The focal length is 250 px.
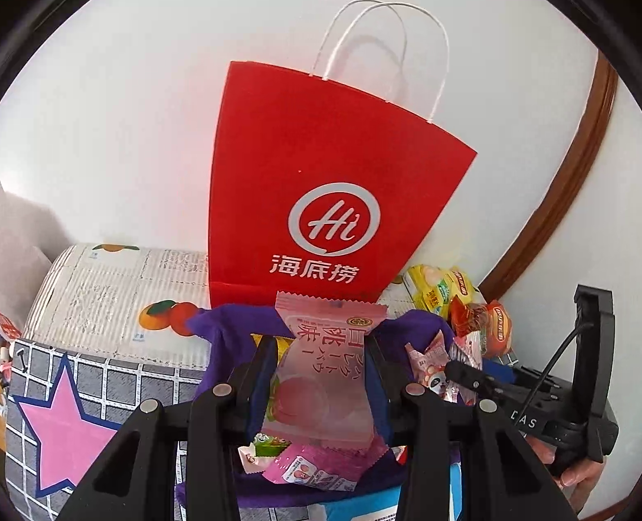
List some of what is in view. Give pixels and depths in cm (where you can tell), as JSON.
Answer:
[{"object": "red paper bag", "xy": [314, 207], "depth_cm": 21.1}, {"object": "grey checked cloth", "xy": [76, 403]}, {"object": "pink peach snack packet", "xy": [322, 374], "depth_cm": 9.7}, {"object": "purple fabric basket", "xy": [224, 329], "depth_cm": 24.0}]

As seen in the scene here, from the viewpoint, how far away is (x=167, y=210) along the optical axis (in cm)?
29.6

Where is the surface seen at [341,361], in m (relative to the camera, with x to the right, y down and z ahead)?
(0.009, 0.043, 0.101)

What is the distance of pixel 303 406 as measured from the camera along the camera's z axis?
93mm

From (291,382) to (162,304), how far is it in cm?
25.3

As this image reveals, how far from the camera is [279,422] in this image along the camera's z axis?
90 millimetres

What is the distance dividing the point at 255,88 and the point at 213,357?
23.0 centimetres

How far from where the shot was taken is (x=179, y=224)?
316mm

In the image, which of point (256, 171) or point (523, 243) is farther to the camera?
point (523, 243)

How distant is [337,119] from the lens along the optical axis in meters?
0.159

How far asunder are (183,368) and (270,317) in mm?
116

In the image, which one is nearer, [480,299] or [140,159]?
[140,159]

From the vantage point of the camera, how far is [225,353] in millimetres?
230

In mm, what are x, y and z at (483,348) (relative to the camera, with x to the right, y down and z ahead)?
(276, 143, 340)

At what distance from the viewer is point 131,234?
30.0 centimetres

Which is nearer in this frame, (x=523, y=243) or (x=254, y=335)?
(x=254, y=335)

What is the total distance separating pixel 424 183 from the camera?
0.688ft

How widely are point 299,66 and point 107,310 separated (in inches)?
14.37
